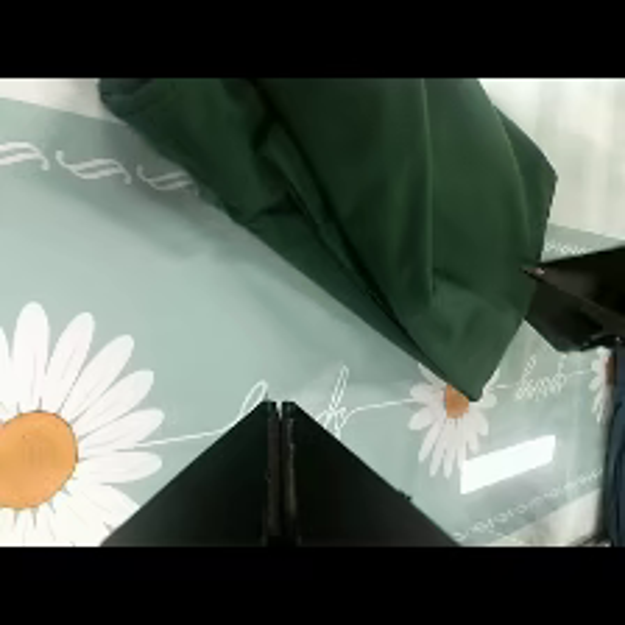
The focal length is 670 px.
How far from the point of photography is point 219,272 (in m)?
0.31

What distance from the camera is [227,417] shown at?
0.32m

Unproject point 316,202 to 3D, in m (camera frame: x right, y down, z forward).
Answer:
(0.012, -0.059, 0.325)

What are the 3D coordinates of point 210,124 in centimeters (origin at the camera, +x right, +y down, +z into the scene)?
(-3.4, -8.5, 28.5)

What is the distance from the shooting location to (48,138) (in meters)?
0.25

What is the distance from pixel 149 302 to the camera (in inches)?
11.18

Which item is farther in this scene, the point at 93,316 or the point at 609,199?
the point at 609,199

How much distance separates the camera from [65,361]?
259 millimetres

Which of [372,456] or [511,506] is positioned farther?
[511,506]

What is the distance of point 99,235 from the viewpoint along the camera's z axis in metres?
0.27

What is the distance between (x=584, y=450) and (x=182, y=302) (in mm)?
497

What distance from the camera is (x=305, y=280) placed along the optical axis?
35.0 cm

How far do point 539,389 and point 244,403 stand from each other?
0.33 meters

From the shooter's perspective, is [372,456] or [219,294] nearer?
[219,294]

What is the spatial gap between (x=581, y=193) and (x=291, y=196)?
358 mm

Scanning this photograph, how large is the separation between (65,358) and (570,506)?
0.54m

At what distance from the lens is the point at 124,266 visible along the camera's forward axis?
10.79 inches

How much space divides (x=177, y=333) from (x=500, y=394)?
0.31 m

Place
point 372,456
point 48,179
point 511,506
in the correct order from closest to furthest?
point 48,179, point 372,456, point 511,506

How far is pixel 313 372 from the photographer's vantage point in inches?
14.20

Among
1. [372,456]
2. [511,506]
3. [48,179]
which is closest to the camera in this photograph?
[48,179]

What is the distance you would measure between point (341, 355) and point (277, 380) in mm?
50

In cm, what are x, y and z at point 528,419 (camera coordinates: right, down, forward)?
(19.5, 8.0, 55.2)
